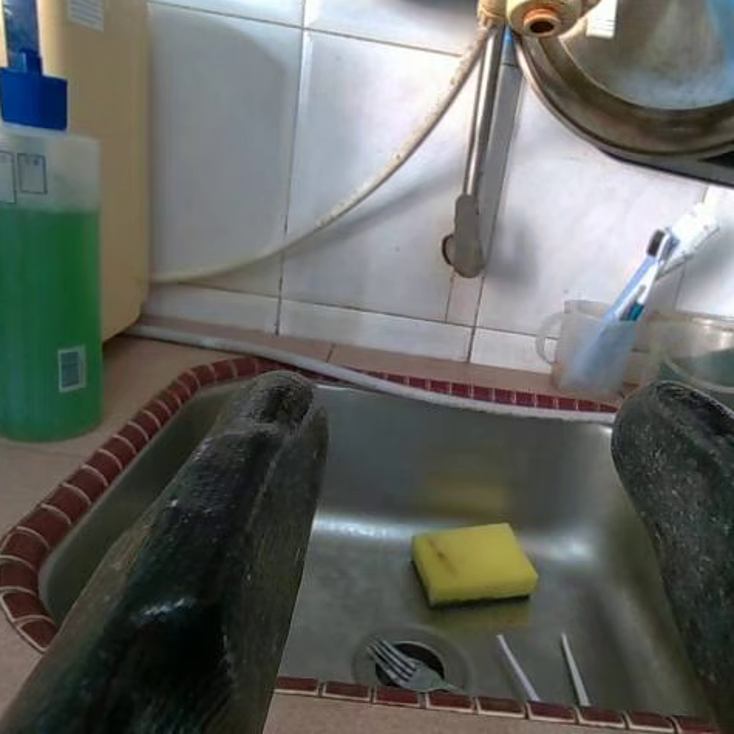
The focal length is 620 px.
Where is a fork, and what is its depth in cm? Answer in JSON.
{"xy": [410, 672], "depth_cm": 45.1}
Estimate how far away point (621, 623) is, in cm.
50.8
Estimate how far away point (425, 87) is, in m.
0.544
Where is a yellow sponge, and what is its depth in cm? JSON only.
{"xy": [464, 564], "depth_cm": 52.9}
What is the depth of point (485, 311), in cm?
61.1
